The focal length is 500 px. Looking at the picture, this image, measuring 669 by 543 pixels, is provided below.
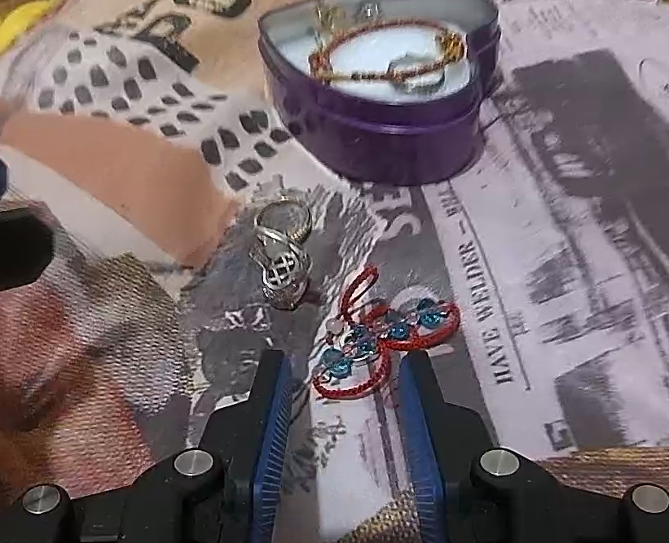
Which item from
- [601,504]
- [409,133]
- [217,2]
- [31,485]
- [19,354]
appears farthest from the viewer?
[217,2]

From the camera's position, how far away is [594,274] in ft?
0.452

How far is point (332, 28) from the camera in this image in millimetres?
202

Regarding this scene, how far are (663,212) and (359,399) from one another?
0.397ft

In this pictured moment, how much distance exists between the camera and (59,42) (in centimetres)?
19.5

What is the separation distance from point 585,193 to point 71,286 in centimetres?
16.9

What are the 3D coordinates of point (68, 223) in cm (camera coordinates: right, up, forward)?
(-8.5, 1.4, 14.5)

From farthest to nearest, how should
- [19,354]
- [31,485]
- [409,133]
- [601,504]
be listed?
[409,133]
[19,354]
[31,485]
[601,504]

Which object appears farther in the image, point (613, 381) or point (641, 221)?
point (641, 221)

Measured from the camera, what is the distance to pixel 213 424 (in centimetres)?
9.2

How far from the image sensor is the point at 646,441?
10.7 centimetres

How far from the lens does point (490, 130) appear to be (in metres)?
0.181

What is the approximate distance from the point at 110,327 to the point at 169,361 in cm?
2.1

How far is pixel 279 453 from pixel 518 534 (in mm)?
49

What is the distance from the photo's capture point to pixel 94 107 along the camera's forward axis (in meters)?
0.192

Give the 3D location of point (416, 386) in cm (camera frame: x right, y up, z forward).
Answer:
(1.7, -2.4, 10.3)

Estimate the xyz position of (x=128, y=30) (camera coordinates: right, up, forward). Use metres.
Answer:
(-0.101, 0.116, 0.210)

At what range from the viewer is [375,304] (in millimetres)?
146

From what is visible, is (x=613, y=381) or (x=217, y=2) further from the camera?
(x=217, y=2)

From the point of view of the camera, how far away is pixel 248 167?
18.4 cm

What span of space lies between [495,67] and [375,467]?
17.4cm

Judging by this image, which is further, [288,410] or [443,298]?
[443,298]

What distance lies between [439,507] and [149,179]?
139 mm
